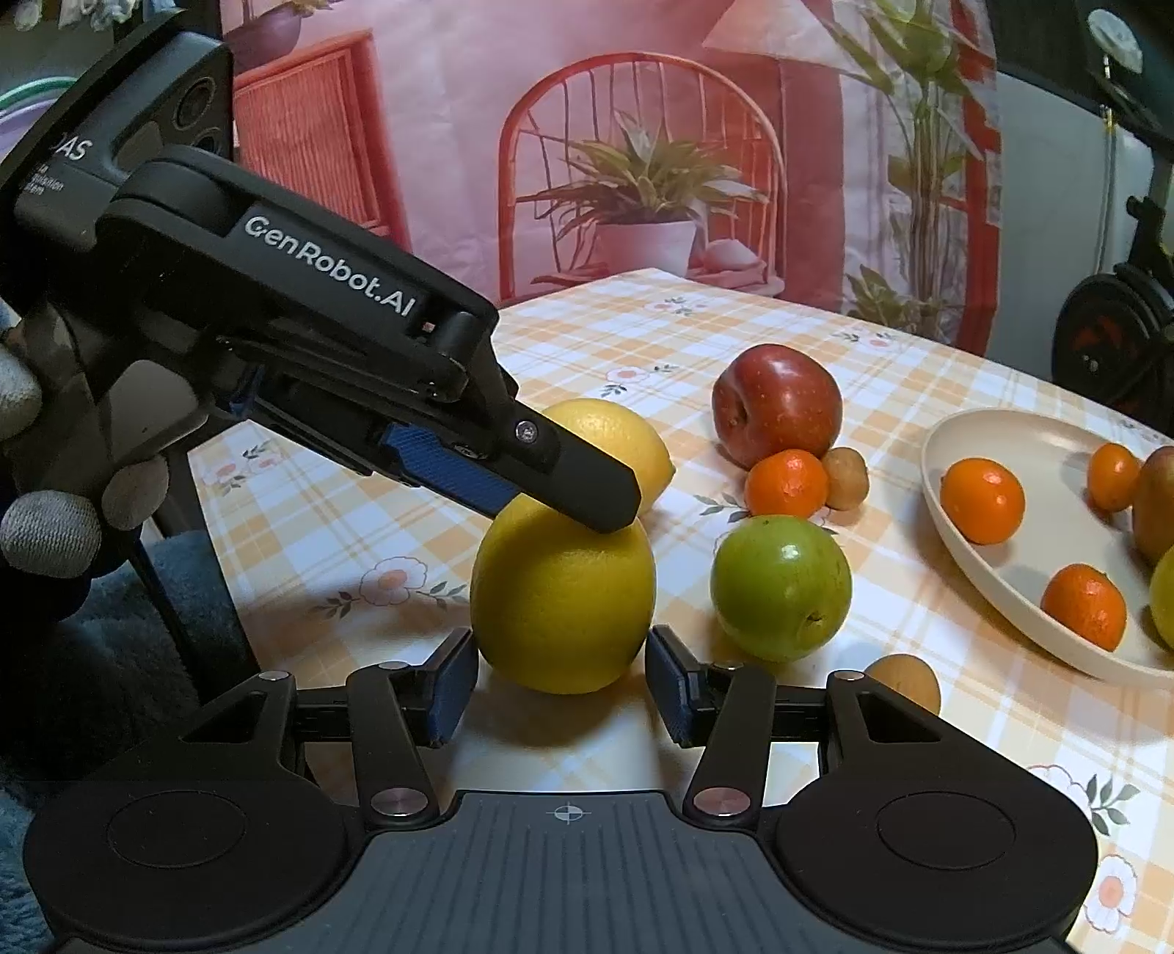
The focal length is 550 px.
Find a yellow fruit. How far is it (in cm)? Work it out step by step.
Pixel: (605, 425)
Edge pixels: (577, 398), (663, 489)
Apparent span = √((663 − 577)² + (489 − 398)²) = 125 px
Physical span ≈ 5.0 cm
Depth = focal length × physical span ÷ apparent span = 550 × 5.0 ÷ 125 = 22.0 cm
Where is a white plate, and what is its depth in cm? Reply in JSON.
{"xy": [1021, 448], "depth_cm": 22.3}
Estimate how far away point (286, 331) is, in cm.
8.8
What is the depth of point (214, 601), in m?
0.236
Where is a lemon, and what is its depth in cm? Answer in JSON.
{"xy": [560, 597], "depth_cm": 12.5}
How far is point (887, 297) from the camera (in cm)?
74.4
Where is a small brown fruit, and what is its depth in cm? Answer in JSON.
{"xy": [845, 468], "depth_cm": 21.2}
